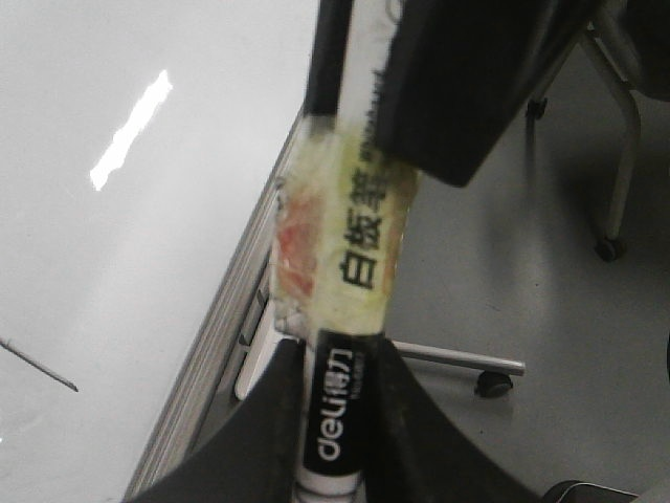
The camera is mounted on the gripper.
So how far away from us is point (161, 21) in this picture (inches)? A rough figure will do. 11 in
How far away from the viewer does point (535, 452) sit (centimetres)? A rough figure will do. 104 cm
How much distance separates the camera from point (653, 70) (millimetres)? 1029 mm
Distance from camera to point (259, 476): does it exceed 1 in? yes
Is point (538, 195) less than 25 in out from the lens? no
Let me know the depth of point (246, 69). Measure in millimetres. 305 mm
